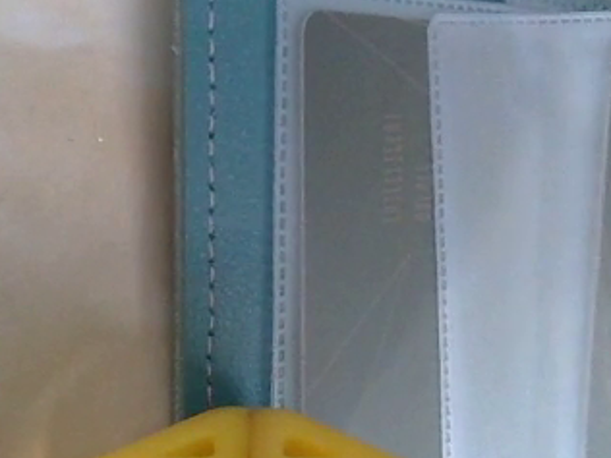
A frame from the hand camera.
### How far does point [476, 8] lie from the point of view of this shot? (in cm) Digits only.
10.8

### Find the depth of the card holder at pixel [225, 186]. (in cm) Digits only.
8.9

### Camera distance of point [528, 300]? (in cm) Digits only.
11.8

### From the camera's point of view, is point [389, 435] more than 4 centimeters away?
Yes

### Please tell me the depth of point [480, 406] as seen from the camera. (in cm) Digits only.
11.5

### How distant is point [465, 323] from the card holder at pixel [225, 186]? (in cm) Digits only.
4.3

